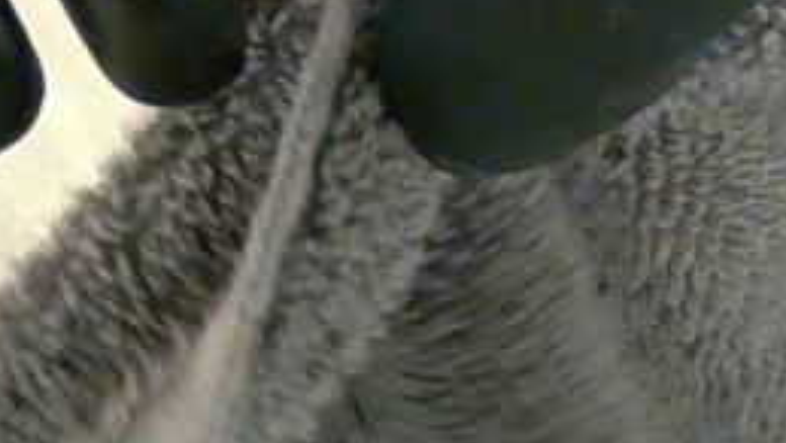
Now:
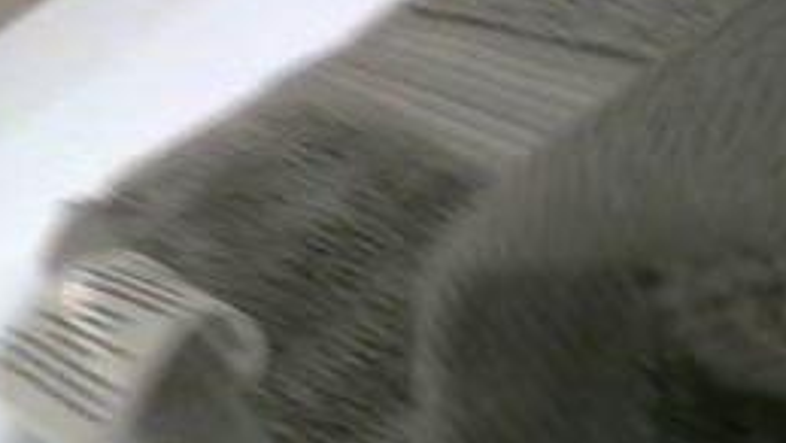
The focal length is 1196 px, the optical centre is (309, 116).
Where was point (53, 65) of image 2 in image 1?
out of view
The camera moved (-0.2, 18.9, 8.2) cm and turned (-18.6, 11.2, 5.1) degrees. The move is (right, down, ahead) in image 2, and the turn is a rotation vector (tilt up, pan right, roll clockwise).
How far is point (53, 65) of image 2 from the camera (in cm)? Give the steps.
Match in image 1: out of view, so can't triangulate
Estimated depth ≈ 45.6 cm
